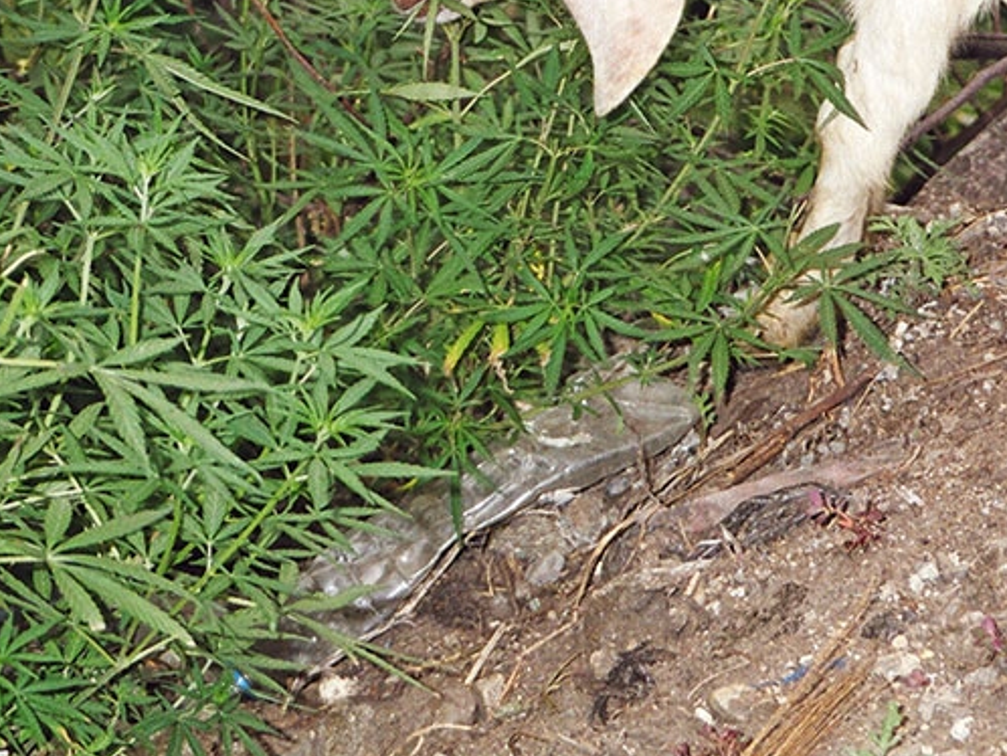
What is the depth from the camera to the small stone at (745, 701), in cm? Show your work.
Edges: (710, 709), (774, 700)
Actual size across the view ≈ 7.4 cm
Apparent size = sqrt((774 - 710)^2 + (709 - 700)^2) = 65 px
Focal length ≈ 2240 px
Distance = focal length * actual size / apparent size = 2240 * 7.4 / 65 = 255.0 cm
